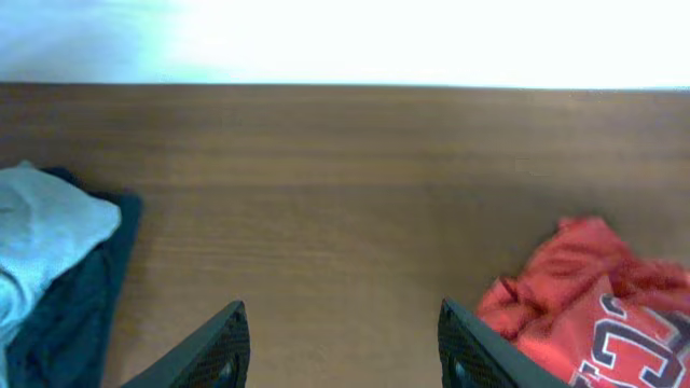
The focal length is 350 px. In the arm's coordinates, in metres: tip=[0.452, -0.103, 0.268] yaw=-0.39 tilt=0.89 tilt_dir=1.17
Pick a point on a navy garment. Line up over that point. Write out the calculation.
Navy garment: at (58, 346)
Going straight down, the gripper lands at: (339, 345)
Gap right in the image ≈ -0.247 m
Gap up in the image ≈ -0.004 m
Image right, in the arm's axes = (cos(yaw), sin(yaw)) = (cos(-0.39), sin(-0.39)) = (0.925, -0.380)
Image up, in the arm's axes = (-sin(yaw), cos(yaw)) = (0.380, 0.925)
Move = gap right × image right + gap up × image up = -0.247 × (0.925, -0.380) + (-0.004) × (0.380, 0.925) = (-0.230, 0.090) m
Goal = tip + move = (0.452, -0.103) + (-0.230, 0.090) = (0.222, -0.013) m
Distance to move = √((-0.230)² + 0.090²) = 0.247 m
Lined up already (within 0.02 m)? 0.247 ≥ 0.02, so no
